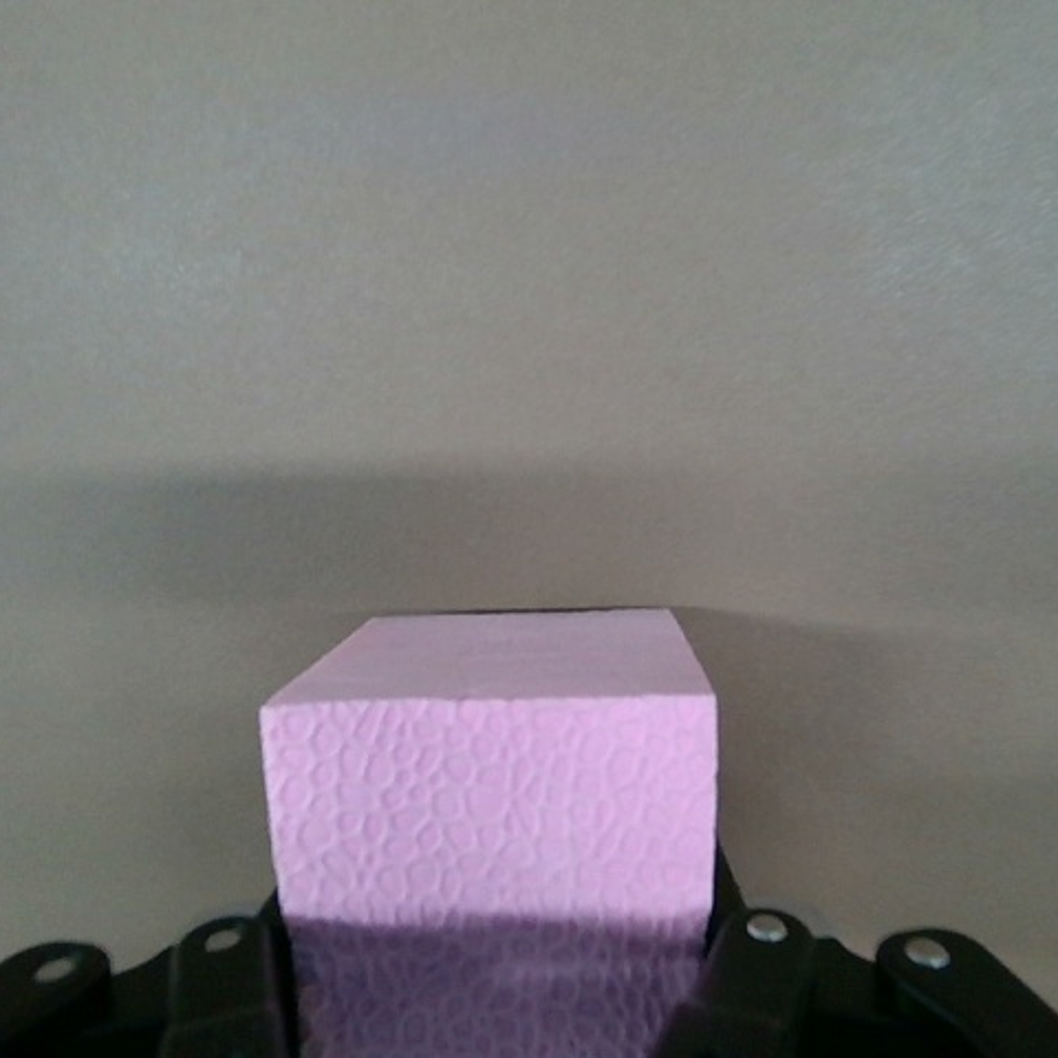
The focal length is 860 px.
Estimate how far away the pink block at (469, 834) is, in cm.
11.1
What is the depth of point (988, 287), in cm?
15.9
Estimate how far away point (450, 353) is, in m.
0.175
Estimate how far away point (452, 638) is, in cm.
15.3
